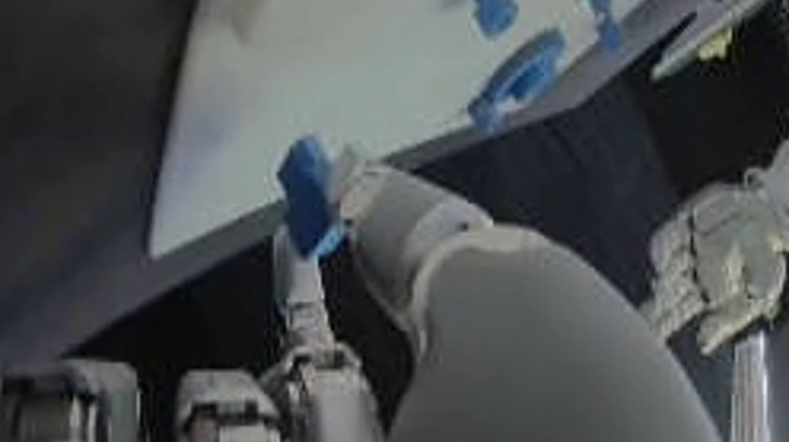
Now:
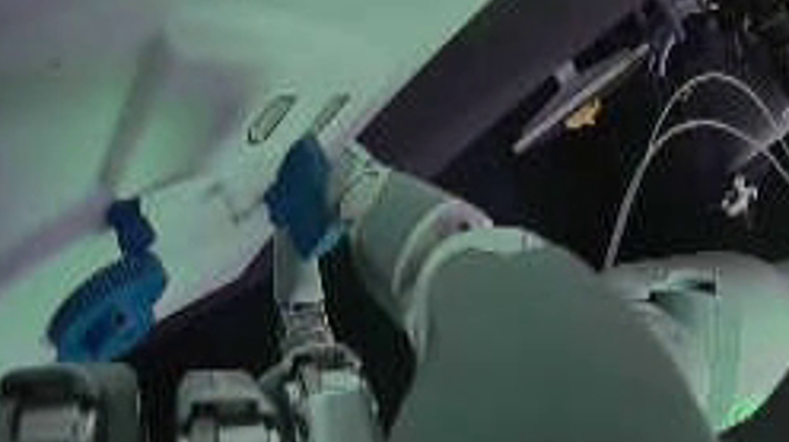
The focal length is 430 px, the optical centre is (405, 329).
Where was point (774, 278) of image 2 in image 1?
out of view
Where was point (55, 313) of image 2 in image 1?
[517, 51]
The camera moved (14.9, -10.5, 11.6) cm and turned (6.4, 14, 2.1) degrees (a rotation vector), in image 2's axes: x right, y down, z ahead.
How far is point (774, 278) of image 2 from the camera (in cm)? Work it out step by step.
Same point in image 1: out of view, so can't triangulate
Depth ≈ 24.8 cm
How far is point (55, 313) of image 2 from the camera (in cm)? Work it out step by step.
Same point in image 1: (517, 51)
Lens distortion: too large to triangulate
Depth ≈ 14.4 cm
